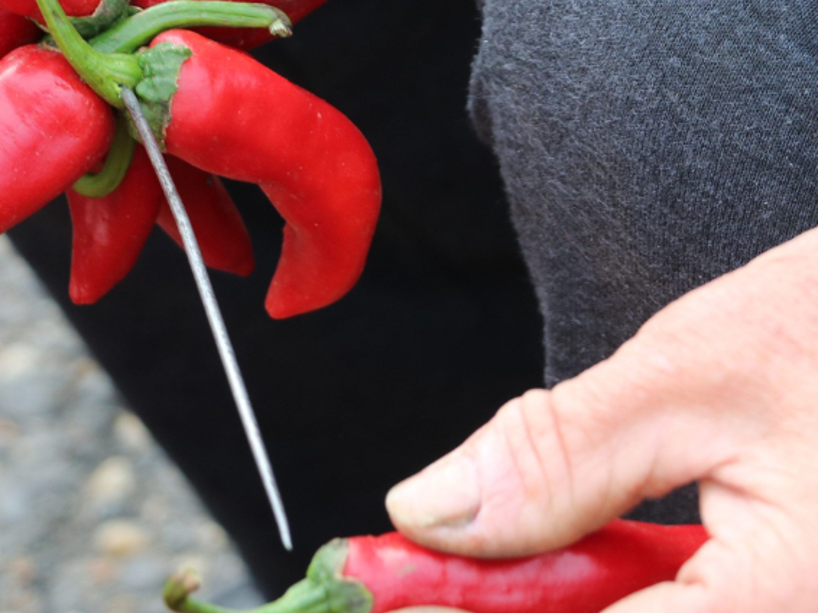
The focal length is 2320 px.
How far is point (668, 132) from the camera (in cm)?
48.6
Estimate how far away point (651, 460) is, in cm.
39.5
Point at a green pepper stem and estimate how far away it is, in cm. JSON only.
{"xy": [288, 606], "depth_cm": 42.9}
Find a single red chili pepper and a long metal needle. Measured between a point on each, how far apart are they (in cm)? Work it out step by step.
Single red chili pepper: at (463, 581), depth: about 42.1 cm
Long metal needle: at (211, 313), depth: about 44.5 cm
Difference in the image plane: about 6.8 cm
Depth difference = 44.5 - 42.1 = 2.4 cm
Total distance = sqrt(difference in the image plane^2 + depth difference^2) = sqrt(6.8^2 + 2.4^2) = 7.2 cm
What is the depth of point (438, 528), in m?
0.41
